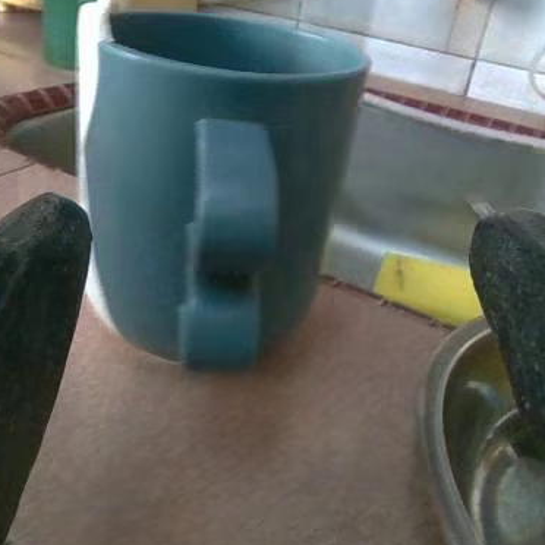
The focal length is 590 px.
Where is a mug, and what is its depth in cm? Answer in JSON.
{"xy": [216, 123], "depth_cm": 12.8}
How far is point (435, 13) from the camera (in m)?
0.572
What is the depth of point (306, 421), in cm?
16.3
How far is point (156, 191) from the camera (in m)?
0.142
